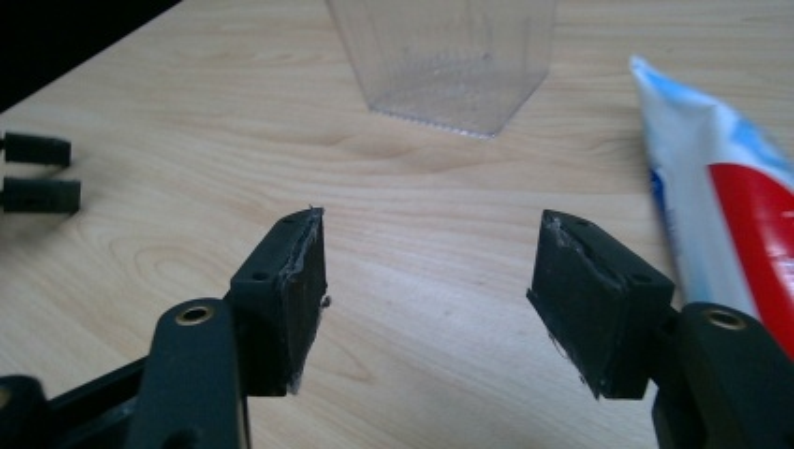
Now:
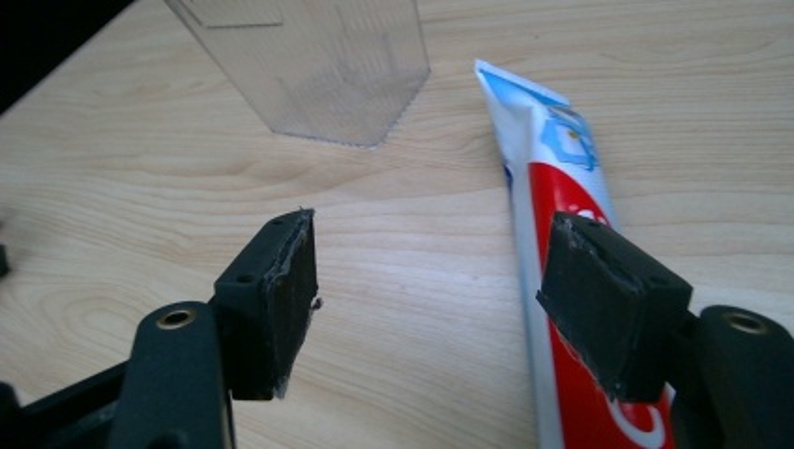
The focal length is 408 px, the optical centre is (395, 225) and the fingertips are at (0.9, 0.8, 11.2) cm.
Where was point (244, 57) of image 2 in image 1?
[364, 24]
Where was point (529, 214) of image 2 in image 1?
[713, 218]
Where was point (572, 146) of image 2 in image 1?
[772, 150]
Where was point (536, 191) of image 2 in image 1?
[725, 194]
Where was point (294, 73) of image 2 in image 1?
[413, 51]
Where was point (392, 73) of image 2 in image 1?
[522, 64]
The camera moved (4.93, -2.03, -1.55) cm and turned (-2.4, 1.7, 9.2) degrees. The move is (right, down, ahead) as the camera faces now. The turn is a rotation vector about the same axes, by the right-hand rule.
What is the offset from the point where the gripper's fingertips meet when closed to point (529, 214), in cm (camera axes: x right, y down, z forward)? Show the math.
In image 1: (713, 218)
Lens distortion: small
Without the rotation = (713, 218) rotated by (2.4, -1.7, -9.2) degrees = (689, 152)
Shift in x = 689 - 529 = 160 px
Pixels from centre = 689 - 395 = 294 px
Depth = (focal length × move right - pixels from centre × move ahead) / shift = (408 × 4.93 - 294 × (-1.55)) / 160 = (2011.44 - (-455.7)) / 160 = 2467.14 / 160 = 15.4 cm
Right of the camera = (x - centre x) × depth / focal length = (529 - 395) × 15.4 / 408 = 5.1 cm
Down from the camera = (y - centre y) × depth / focal length = (214 - 225) × 15.4 / 408 = -0.4 cm
Offset = (right, down, depth) - fingertips = (5.1, -0.4, 15.4) - (0.9, 0.8, 11.2) = (4.2, -1.2, 4.2) cm
If I closed now, would that point be between the fingertips? no
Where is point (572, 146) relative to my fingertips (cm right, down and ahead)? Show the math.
In image 1: (772, 150)
Lens distortion: small
Without the rotation = (772, 150) rotated by (2.4, -1.7, -9.2) degrees = (737, 77)
Shift in x = 737 - 572 = 165 px
Pixels from centre = 737 - 395 = 342 px
Depth = (focal length × move right - pixels from centre × move ahead) / shift = (408 × 4.93 - 342 × (-1.55)) / 165 = (2011.44 - (-530.1)) / 165 = 2541.54 / 165 = 15.4 cm
Right of the camera = (x - centre x) × depth / focal length = (572 - 395) × 15.4 / 408 = 6.7 cm
Down from the camera = (y - centre y) × depth / focal length = (146 - 225) × 15.4 / 408 = -3.0 cm
Offset = (right, down, depth) - fingertips = (6.7, -3.0, 15.4) - (0.9, 0.8, 11.2) = (5.8, -3.8, 4.2) cm
If I closed now, would that point be between the fingertips? no
